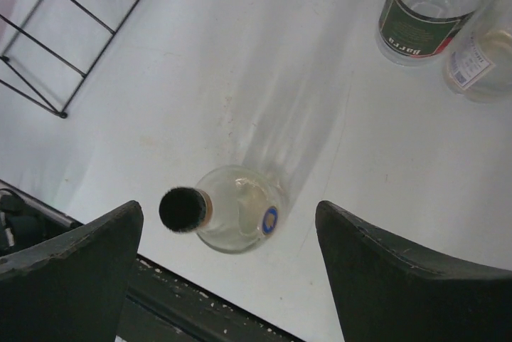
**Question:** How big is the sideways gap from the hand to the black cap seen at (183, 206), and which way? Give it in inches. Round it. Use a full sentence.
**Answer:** To line the gripper up with the black cap seen at (183, 206), it needs to move 1in to the left.

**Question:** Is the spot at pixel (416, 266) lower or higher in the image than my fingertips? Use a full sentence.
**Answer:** The spot at pixel (416, 266) is lower in the image.

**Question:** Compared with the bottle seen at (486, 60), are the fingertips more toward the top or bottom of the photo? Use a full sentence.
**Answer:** The fingertips are nearer the bottom of the photo than the bottle seen at (486, 60).

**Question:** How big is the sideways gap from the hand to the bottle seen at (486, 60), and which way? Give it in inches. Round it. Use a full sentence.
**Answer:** To line the gripper up with the bottle seen at (486, 60), it needs to move 10in to the right.

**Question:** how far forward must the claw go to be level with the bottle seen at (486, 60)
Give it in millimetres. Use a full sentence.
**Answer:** The remaining forward travel before the fingers are even with the bottle seen at (486, 60) is 190mm.

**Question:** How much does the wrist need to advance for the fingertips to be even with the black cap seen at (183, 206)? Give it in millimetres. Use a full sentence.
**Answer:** Along the gripper's pointing direction, the black cap seen at (183, 206) lies ahead of the fingertips by 20mm.

